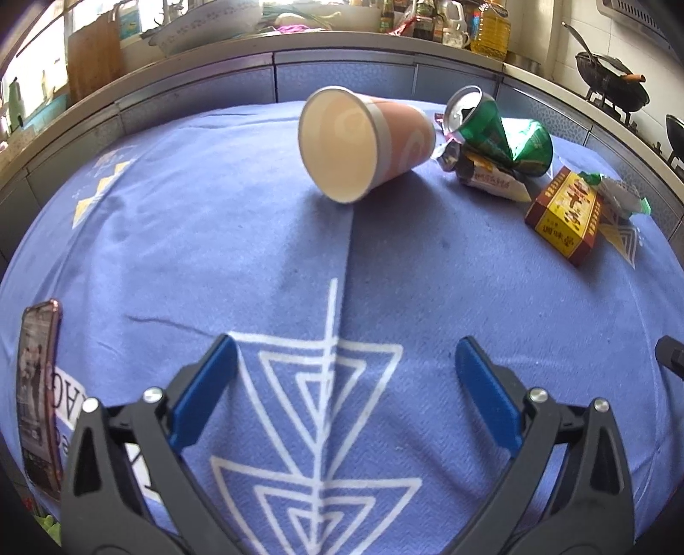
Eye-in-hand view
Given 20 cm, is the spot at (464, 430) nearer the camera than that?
yep
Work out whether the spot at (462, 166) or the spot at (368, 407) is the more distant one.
the spot at (462, 166)
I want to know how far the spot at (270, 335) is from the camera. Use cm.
12 cm
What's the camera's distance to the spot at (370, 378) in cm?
11 cm
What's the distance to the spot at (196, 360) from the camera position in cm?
11 cm
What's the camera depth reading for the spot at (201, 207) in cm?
17 cm
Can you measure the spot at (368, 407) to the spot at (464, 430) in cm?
4 cm
